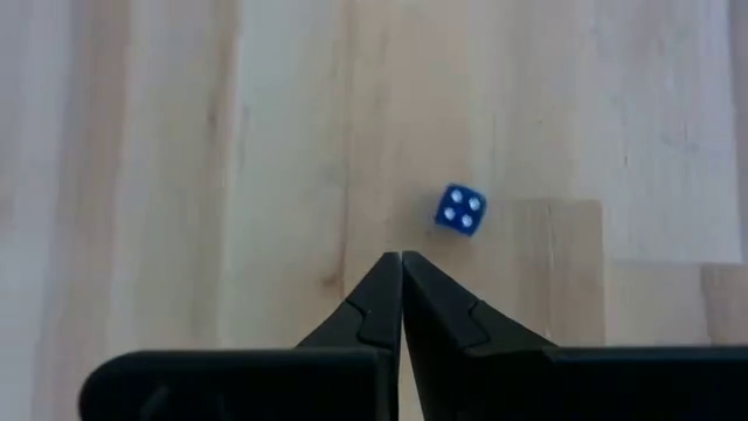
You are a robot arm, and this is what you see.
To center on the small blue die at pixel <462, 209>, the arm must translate right.
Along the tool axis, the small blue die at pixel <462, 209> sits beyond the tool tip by 20 mm.
